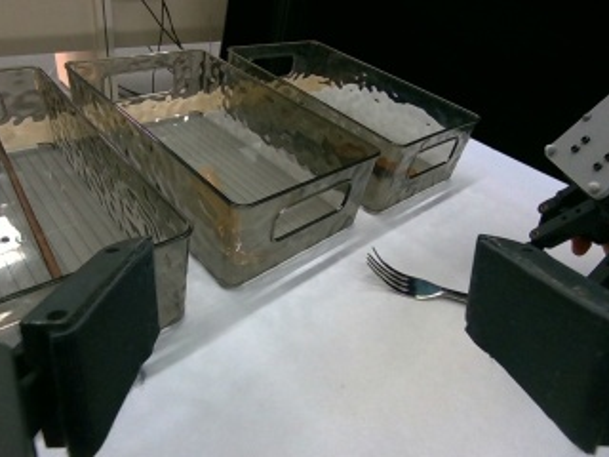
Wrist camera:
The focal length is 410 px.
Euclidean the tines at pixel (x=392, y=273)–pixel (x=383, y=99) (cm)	27
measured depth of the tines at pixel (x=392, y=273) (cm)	34
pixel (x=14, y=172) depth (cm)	32
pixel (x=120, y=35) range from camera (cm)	141
